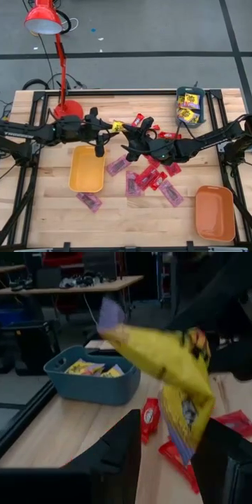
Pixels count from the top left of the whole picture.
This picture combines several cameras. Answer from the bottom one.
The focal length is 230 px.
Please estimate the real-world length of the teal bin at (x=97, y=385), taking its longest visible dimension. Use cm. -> I'd guess 21.4 centimetres.
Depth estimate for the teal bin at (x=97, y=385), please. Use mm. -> 457 millimetres from the camera.
